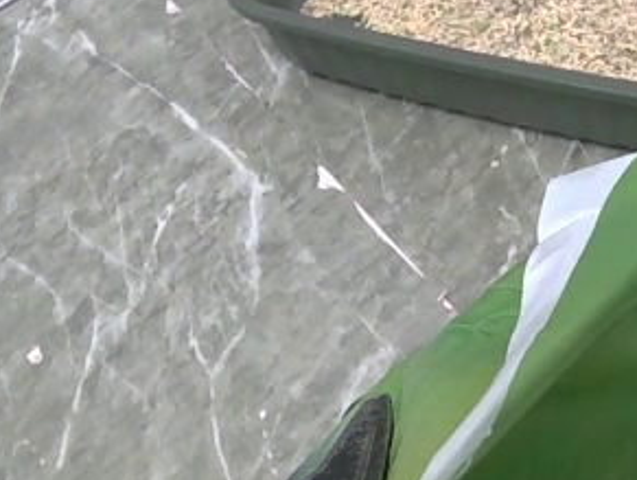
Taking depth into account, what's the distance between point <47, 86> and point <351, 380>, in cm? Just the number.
30.8
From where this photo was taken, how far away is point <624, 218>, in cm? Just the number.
10.6
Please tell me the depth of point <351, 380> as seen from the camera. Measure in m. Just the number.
0.400
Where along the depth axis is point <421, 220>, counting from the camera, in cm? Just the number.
43.9
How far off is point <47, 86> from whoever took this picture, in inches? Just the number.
23.0
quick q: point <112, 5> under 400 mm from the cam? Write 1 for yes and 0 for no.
0
